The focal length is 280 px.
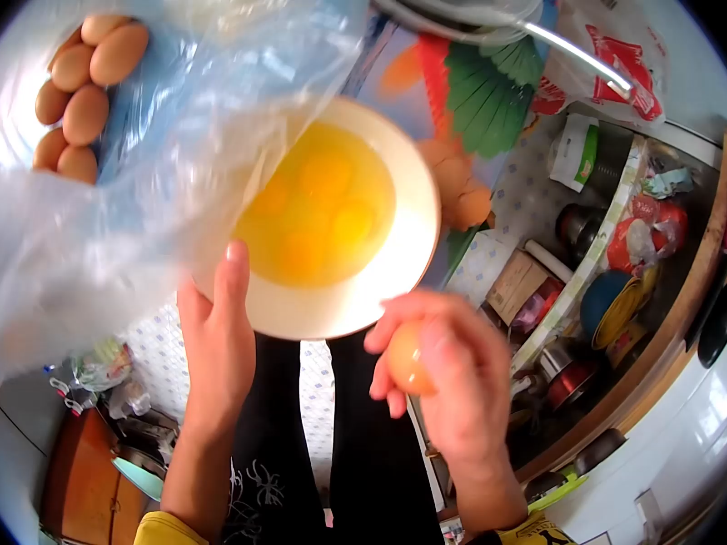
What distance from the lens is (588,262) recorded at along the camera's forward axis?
596 mm

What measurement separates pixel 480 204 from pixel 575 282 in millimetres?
669

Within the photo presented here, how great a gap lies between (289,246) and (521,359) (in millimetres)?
832

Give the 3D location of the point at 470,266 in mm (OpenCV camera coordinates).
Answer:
(377, -20, 932)

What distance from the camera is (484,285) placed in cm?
98.4

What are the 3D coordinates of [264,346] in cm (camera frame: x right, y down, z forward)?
(-13.4, 10.0, 35.2)

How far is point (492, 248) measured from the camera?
0.912 metres

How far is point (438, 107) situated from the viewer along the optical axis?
19.4cm

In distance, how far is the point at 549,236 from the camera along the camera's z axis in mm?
914

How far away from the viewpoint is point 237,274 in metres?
0.150

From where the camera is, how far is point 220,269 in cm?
14.9

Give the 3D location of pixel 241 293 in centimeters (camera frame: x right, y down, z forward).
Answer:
(-7.1, 1.2, 15.1)

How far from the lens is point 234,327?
5.74 inches

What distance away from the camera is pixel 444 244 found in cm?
26.2

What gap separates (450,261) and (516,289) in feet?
2.508
